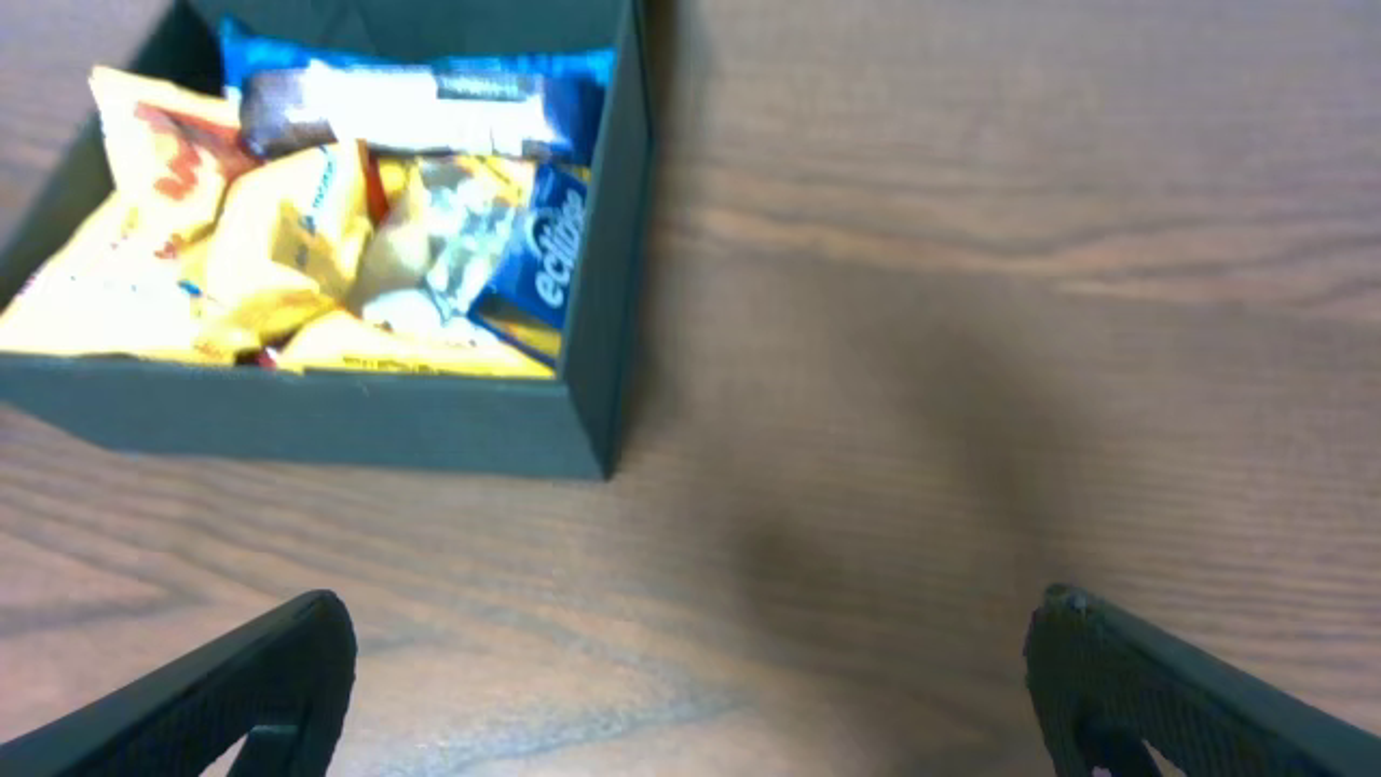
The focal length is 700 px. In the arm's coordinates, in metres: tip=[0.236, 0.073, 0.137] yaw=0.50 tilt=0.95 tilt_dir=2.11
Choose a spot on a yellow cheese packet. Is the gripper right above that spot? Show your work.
Yellow cheese packet: pixel (337, 344)
Going straight down, the gripper lands at: (711, 722)
Offset right in the image ≈ -0.126 m
Offset up in the image ≈ 0.112 m
Image right, in the arm's axes = (cos(yaw), sin(yaw)) = (cos(0.50), sin(0.50)) = (0.878, 0.479)
Image up, in the arm's axes = (-sin(yaw), cos(yaw)) = (-0.479, 0.878)
Move = offset right * image right + offset up * image up = -0.126 * (0.878, 0.479) + 0.112 * (-0.479, 0.878) = (-0.164, 0.038) m
Goal = tip + move = (0.236, 0.073) + (-0.164, 0.038) = (0.072, 0.111) m
Distance to move = sqrt((-0.164)^2 + 0.038^2) = 0.168 m
Lined up (within 0.02 m)? 0.168 >= 0.02, so no
